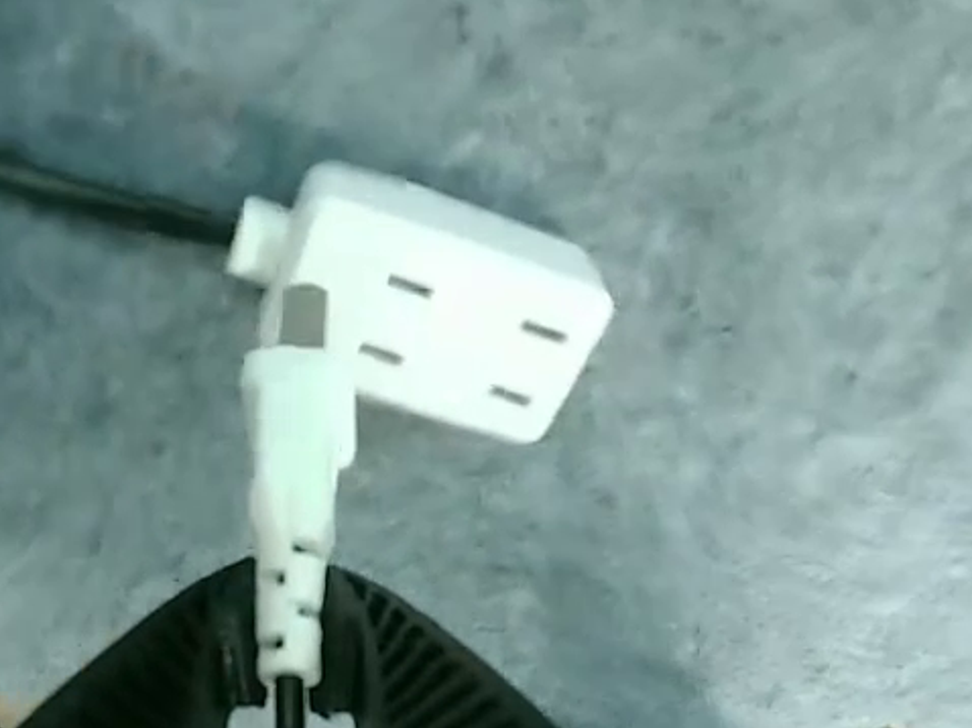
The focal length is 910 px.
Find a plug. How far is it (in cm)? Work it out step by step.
Position in the image: (470, 328)
Opposite edges: (236, 233), (585, 363)
Size in pixels = √((585 − 236)² + (363 − 233)²) = 372 px
Actual size ≈ 5.6 cm
Depth = focal length × actual size / size in pixels = 910 × 5.6 / 372 = 13.7 cm
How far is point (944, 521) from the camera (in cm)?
19.7
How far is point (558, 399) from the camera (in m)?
0.145
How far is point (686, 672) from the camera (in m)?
0.212
